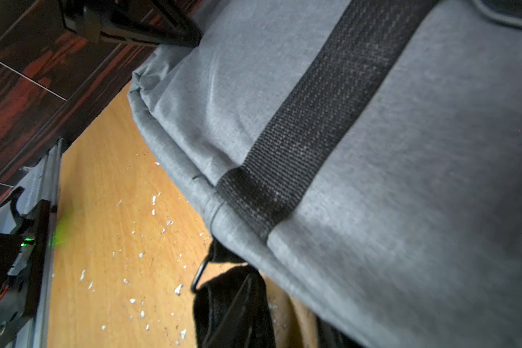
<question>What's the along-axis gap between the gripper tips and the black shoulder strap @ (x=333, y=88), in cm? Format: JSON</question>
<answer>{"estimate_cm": 3}</answer>
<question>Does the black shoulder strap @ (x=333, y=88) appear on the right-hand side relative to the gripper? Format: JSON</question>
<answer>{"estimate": true}</answer>
